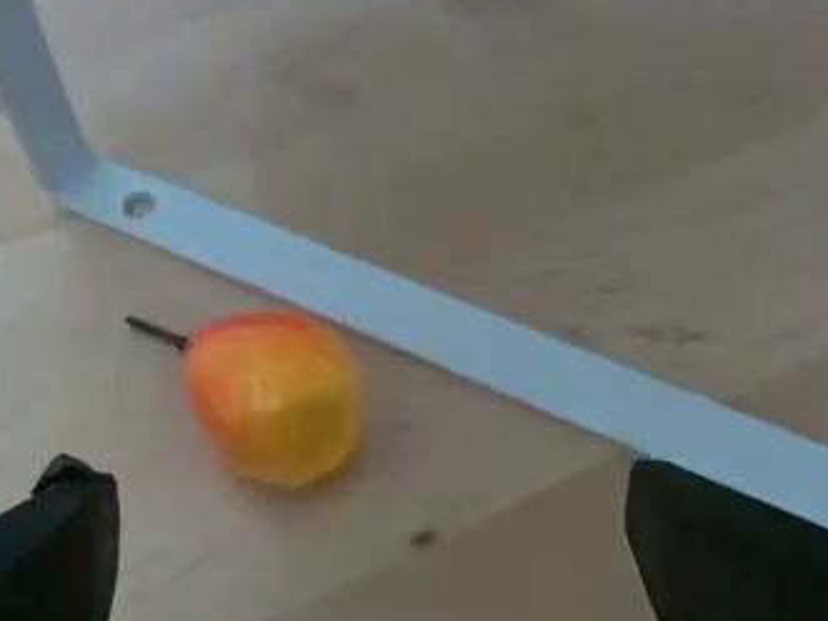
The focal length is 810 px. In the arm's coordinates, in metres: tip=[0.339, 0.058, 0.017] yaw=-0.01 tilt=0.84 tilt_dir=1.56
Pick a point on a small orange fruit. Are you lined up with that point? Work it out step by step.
Small orange fruit: pixel (271, 399)
Where the gripper would land if it went straight down: (356, 553)
Error right in the image ≈ -0.014 m
Error up in the image ≈ 0.019 m
Image right, in the arm's axes = (cos(yaw), sin(yaw)) = (cos(-0.01), sin(-0.01)) = (1.000, -0.010)
Image up, in the arm's axes = (-sin(yaw), cos(yaw)) = (0.010, 1.000)
Move = error right * image right + error up * image up = -0.014 * (1.000, -0.010) + 0.019 * (0.010, 1.000) = (-0.014, 0.019) m
Target = tip + move = (0.339, 0.058) + (-0.014, 0.019) = (0.325, 0.077) m
Length of the move = sqrt((-0.014)^2 + 0.019^2) = 0.024 m
Lined up (within 0.02 m)? 0.024 >= 0.02, so no
